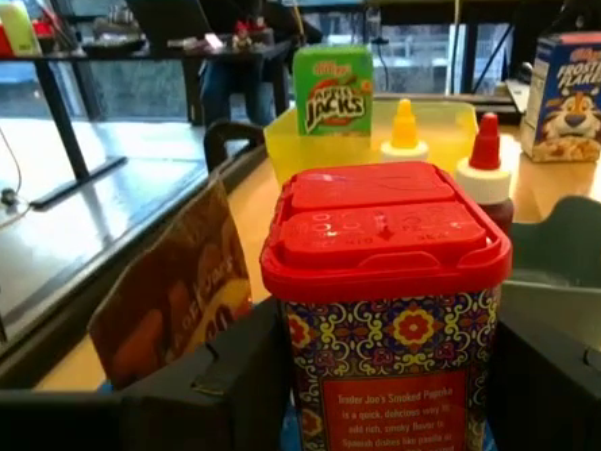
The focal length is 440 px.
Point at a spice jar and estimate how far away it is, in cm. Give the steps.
Location: (385, 322)
Edge pixels: (284, 315), (496, 315)
Size in the image = 496 - 284 = 212 px
Actual size: about 3.9 cm
Depth = focal length * actual size / size in the image = 440 * 3.9 / 212 = 8.1 cm
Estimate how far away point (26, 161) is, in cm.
304.6
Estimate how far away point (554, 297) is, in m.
0.19
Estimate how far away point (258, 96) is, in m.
2.45
